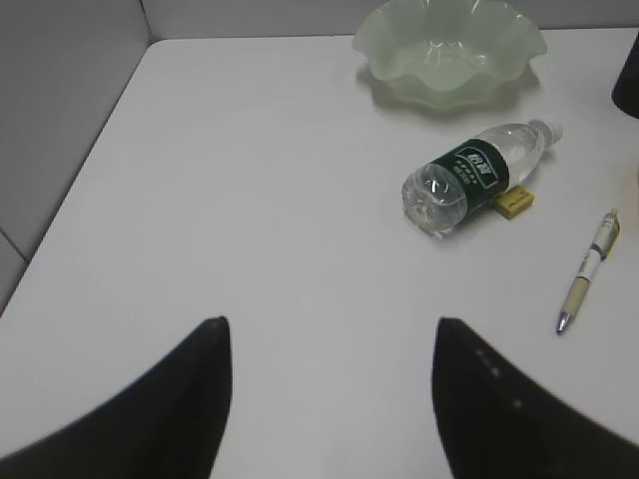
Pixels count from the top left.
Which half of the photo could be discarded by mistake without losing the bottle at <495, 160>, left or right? Left
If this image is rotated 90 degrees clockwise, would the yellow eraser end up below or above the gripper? Below
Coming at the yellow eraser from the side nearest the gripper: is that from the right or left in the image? Left
